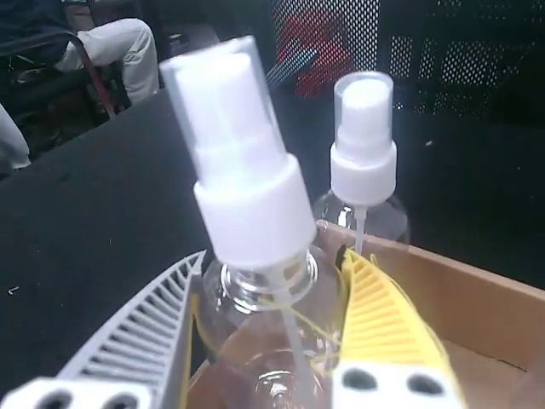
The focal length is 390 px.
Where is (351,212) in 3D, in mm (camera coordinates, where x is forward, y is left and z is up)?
(143, -33, -5)

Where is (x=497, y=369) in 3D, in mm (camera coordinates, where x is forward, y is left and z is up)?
(191, -116, -84)

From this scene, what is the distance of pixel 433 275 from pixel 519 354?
5.4 centimetres

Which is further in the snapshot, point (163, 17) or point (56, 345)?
point (163, 17)

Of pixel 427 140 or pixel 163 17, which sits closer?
pixel 427 140

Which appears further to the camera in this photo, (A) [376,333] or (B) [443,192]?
(B) [443,192]

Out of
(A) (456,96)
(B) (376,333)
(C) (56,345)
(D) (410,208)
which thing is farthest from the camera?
(A) (456,96)

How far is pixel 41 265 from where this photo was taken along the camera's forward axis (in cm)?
29.5

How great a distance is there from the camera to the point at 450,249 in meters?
0.265

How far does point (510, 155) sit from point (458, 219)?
0.359ft

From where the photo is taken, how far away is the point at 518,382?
18.6 centimetres

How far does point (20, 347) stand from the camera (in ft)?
0.781

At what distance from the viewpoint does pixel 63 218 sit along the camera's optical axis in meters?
0.339

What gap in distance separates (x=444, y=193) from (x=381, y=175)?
210mm

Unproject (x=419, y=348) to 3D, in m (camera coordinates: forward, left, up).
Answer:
(0.085, -0.034, -0.033)

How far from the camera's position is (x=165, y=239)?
301 mm

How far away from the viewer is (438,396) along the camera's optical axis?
0.072 metres

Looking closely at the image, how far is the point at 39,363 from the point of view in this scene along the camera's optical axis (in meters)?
0.228

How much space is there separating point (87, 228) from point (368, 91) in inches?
11.06

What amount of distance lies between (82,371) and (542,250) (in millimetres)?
284

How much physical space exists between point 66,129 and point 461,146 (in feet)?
5.605

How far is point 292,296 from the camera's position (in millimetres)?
100

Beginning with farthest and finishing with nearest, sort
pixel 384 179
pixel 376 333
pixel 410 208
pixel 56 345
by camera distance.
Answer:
pixel 410 208 > pixel 56 345 > pixel 384 179 > pixel 376 333
